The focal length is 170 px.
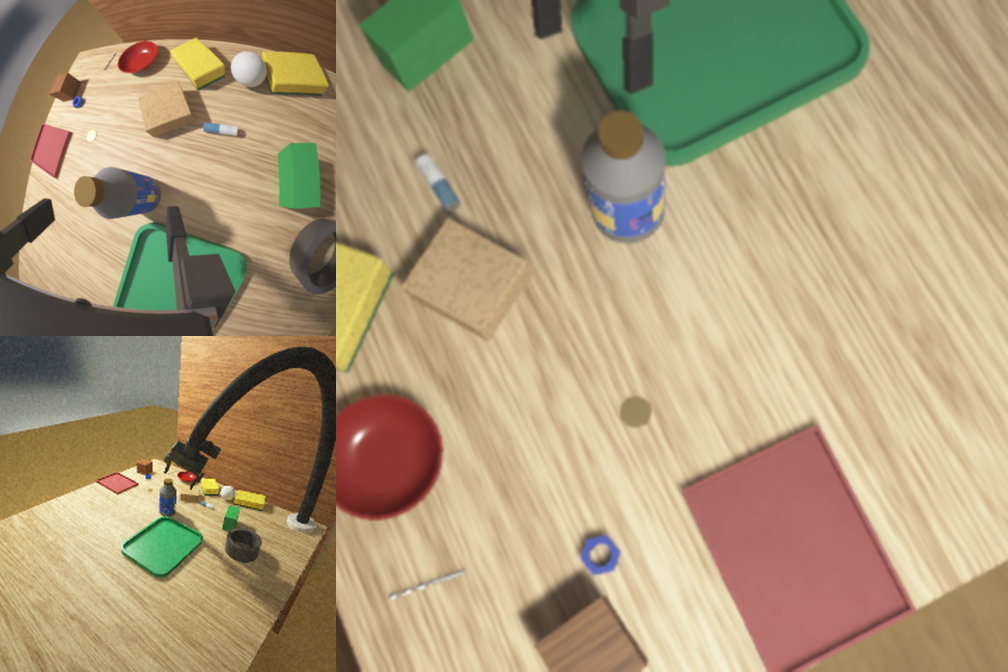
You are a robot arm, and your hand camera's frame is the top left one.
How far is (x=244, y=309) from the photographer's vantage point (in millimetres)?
190

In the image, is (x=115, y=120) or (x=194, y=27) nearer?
(x=115, y=120)

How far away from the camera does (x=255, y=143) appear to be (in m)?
0.23

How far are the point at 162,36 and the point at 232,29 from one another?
0.26m

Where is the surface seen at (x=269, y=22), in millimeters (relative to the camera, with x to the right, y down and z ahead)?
(285, -386, 296)

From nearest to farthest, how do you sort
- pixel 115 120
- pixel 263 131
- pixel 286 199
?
pixel 286 199
pixel 263 131
pixel 115 120

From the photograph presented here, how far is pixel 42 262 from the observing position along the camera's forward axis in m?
0.33

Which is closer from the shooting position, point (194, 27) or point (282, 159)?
point (282, 159)

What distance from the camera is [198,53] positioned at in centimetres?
24.3

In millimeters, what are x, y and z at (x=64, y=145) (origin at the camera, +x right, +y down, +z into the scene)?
(-232, -50, 342)

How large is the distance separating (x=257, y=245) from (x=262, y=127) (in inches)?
6.70

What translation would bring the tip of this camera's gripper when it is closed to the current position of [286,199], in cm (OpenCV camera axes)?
(19.2, 0.5, 6.3)

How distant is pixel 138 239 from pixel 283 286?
0.24 meters

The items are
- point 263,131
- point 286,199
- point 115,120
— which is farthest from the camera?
point 115,120

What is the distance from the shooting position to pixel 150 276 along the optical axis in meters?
0.24

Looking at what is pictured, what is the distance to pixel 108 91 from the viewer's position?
1.096 ft

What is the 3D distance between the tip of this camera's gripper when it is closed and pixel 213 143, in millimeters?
189

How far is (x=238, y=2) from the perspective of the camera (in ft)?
0.90

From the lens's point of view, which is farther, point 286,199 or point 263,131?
point 263,131

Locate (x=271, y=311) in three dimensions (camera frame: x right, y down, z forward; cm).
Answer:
(17.2, 22.4, 17.4)

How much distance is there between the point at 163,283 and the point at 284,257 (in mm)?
190

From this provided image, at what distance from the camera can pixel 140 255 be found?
0.25 m

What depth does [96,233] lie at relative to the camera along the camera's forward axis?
28.9cm

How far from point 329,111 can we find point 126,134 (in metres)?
0.36

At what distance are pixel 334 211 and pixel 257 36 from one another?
19.26 inches

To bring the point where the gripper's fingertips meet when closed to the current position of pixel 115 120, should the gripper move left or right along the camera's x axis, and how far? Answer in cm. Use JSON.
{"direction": "left", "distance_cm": 5.4}
